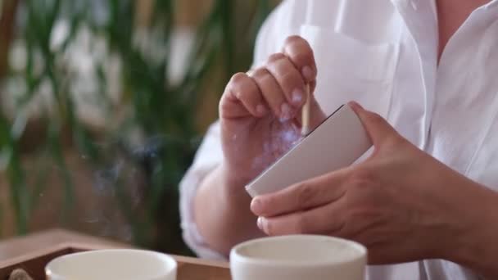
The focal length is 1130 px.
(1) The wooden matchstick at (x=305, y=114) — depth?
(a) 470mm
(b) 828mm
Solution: (b) 828mm
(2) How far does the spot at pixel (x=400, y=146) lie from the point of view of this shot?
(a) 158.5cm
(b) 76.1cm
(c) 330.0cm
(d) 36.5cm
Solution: (b) 76.1cm
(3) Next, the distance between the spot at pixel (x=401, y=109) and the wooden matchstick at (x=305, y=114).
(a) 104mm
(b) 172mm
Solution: (b) 172mm
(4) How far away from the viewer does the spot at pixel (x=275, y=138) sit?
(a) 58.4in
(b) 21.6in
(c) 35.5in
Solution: (c) 35.5in
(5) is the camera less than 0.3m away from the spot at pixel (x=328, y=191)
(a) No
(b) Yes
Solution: (a) No
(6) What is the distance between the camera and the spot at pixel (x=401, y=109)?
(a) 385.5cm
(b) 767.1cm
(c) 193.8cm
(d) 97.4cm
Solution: (d) 97.4cm
